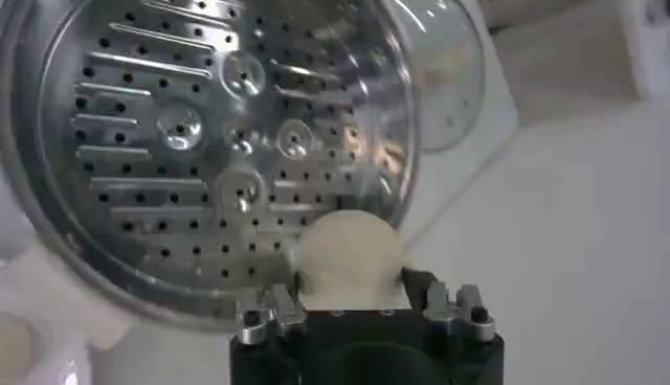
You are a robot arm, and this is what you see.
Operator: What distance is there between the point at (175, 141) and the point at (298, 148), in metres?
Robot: 0.110 m
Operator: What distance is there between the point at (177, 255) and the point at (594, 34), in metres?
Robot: 1.170 m
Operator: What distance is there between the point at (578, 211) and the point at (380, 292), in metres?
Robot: 0.430 m
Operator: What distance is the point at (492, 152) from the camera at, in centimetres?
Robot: 71.2 cm
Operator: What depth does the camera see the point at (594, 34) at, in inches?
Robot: 36.5 in
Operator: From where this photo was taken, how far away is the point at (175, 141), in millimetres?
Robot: 278 mm
